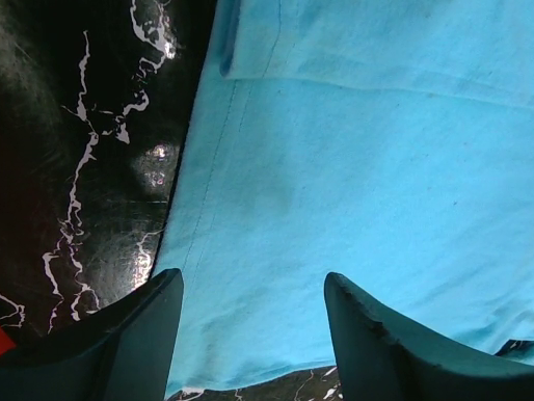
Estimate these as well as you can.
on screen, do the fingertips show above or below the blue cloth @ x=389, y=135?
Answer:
Below.
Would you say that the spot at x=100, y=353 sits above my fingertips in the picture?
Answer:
No.
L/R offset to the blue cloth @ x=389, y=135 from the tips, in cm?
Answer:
5.4 centimeters to the right.
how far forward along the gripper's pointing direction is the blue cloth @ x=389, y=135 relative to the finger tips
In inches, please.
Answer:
~2.1 inches.
